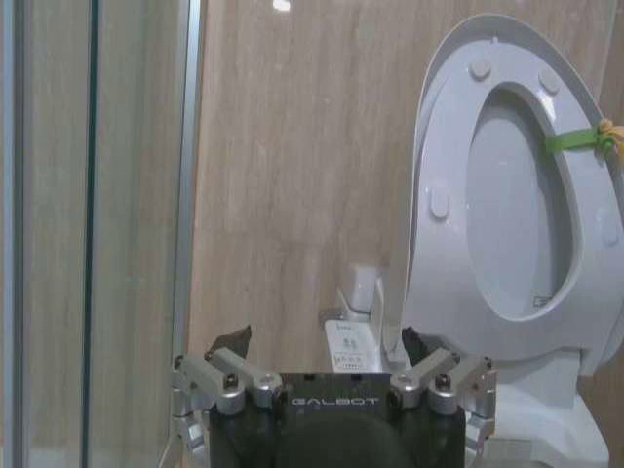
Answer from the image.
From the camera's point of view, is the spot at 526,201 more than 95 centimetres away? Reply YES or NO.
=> NO
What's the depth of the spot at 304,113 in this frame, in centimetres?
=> 79.0 centimetres, roughly.
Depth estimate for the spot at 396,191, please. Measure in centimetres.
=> 84.1 centimetres, roughly.
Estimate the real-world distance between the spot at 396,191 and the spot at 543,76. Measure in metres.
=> 0.363 metres or so.
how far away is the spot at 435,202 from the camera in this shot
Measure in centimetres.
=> 48.8 centimetres from the camera.
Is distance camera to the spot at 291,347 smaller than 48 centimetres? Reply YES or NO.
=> NO
